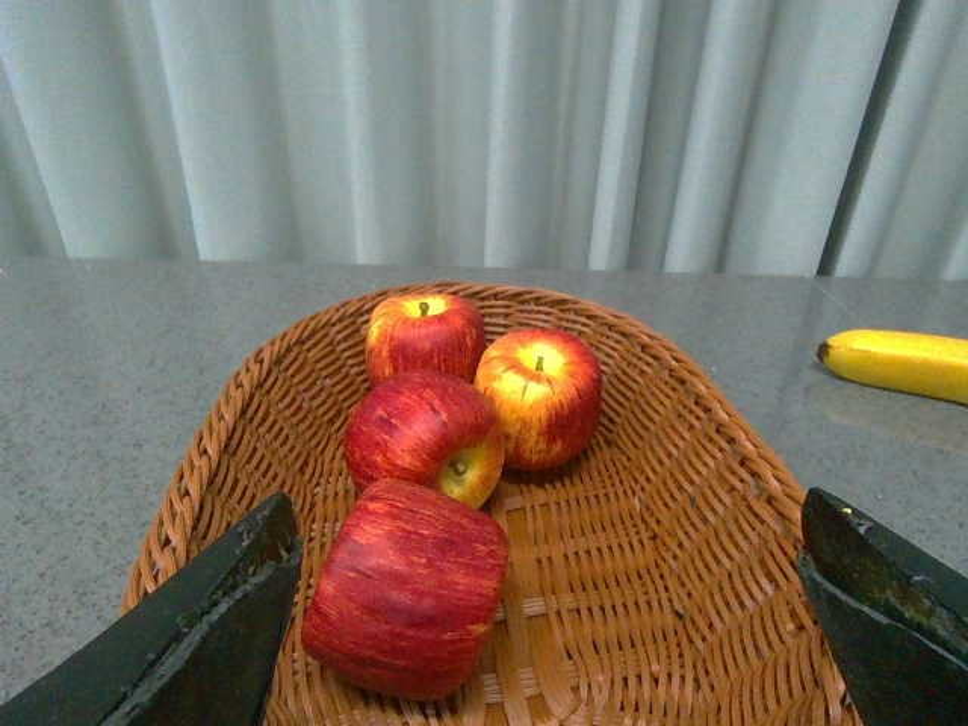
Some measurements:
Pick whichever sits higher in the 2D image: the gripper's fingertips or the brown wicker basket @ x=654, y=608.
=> The gripper's fingertips
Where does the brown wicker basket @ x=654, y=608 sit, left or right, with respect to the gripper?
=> Right
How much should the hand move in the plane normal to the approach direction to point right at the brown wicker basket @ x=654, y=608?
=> Right: 6.2 centimetres and down: 14.0 centimetres
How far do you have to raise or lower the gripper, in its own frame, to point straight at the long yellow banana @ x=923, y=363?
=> Down: 12.9 centimetres
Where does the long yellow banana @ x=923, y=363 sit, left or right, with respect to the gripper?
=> Right
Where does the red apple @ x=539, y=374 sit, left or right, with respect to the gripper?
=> Right
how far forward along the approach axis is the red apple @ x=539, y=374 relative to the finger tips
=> 17.4 centimetres
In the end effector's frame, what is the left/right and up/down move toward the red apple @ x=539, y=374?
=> Right: 1.8 centimetres and down: 7.7 centimetres
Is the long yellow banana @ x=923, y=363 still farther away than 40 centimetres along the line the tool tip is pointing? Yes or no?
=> No
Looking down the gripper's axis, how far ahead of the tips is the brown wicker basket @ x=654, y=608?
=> 8.9 centimetres
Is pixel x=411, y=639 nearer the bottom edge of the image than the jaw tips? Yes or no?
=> Yes
